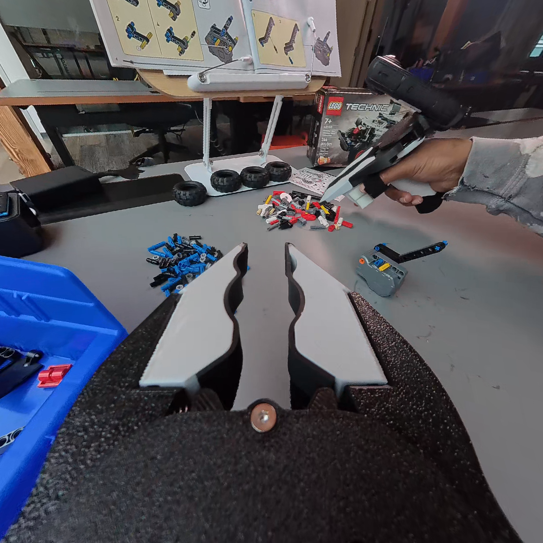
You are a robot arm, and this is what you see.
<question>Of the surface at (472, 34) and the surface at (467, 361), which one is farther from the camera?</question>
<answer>The surface at (472, 34).</answer>
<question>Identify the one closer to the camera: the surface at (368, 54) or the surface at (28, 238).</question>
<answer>The surface at (28, 238).</answer>
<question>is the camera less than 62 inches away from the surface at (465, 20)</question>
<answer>No.</answer>
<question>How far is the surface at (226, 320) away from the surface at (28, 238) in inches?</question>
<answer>13.3 inches.</answer>
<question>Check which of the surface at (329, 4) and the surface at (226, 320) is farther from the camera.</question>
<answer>The surface at (329, 4).</answer>
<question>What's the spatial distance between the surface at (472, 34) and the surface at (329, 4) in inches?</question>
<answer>147.5 inches.</answer>
